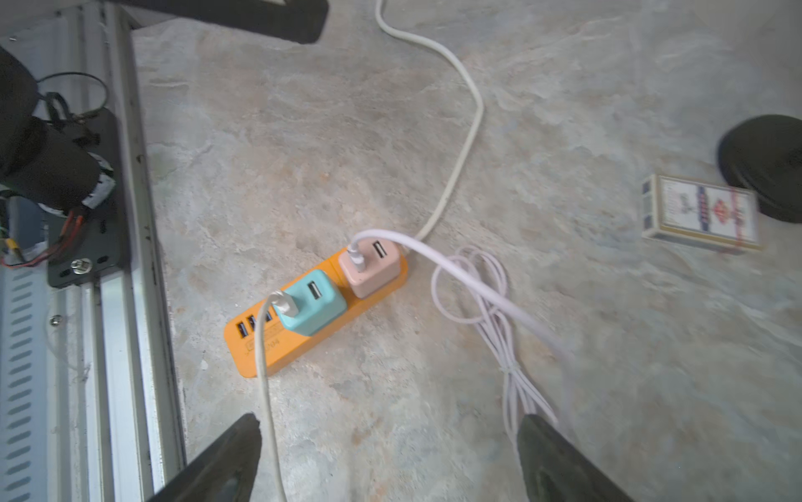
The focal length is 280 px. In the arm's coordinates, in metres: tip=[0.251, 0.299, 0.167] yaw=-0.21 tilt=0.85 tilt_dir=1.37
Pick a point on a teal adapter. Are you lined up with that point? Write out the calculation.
Teal adapter: pixel (310, 303)
Where the gripper would land, going straight down: (391, 405)
Gap right in the picture ≈ -0.058 m
Gap up in the picture ≈ 0.064 m
Picture right, in the arm's axes = (cos(yaw), sin(yaw)) = (cos(-0.21), sin(-0.21)) = (0.978, -0.208)
Picture up, in the arm's axes = (-sin(yaw), cos(yaw)) = (0.208, 0.978)
Move = gap right × picture right + gap up × picture up = -0.058 × (0.978, -0.208) + 0.064 × (0.208, 0.978) = (-0.043, 0.075) m
New position = tip + move = (0.251, 0.299) + (-0.043, 0.075) = (0.208, 0.374) m
Distance to move = √((-0.043)² + 0.075²) = 0.086 m
Lined up (within 0.02 m)? 0.086 ≥ 0.02, so no
